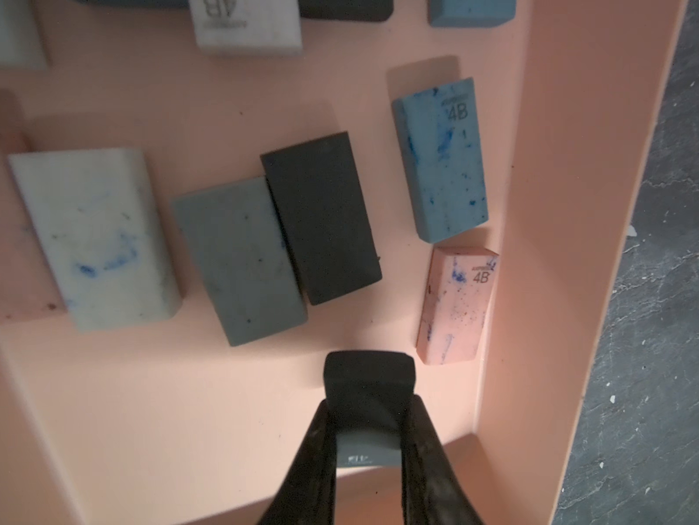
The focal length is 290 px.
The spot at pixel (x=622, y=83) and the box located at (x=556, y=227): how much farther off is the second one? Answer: 0.8 inches
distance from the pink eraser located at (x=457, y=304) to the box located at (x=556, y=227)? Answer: 1.6 inches
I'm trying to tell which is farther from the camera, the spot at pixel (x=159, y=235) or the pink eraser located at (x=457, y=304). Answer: the pink eraser located at (x=457, y=304)
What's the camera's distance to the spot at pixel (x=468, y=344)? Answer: 4.5 inches
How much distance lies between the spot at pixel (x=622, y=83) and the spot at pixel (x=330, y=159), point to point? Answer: 3.0 inches
